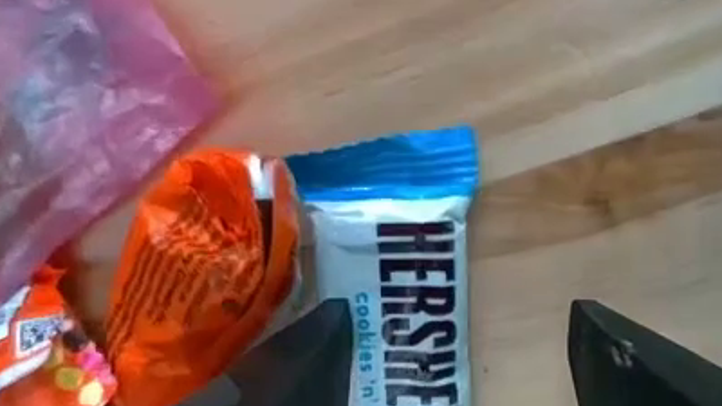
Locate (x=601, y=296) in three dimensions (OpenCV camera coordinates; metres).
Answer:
(0.047, 0.018, 0.109)

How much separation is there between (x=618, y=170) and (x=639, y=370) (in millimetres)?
41

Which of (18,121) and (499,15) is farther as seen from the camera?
(18,121)

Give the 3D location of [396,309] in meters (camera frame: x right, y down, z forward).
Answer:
(0.007, 0.021, 0.112)

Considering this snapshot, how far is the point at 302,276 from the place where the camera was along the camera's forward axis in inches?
4.43

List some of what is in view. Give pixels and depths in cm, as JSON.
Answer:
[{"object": "orange wrapper", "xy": [185, 289], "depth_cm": 10.4}]

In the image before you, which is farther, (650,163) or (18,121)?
(18,121)

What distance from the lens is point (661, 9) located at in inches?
3.72

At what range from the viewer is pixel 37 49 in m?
0.118

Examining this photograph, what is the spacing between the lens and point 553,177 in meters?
0.105

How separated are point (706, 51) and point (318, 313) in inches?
3.08

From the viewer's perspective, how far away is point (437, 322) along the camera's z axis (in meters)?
0.111

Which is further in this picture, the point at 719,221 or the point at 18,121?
the point at 18,121

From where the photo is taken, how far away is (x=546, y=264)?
10.9 centimetres

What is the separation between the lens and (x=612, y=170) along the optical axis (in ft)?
0.337

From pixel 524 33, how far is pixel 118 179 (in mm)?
82

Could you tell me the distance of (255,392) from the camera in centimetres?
6.9

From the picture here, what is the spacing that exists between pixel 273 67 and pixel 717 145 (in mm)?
81
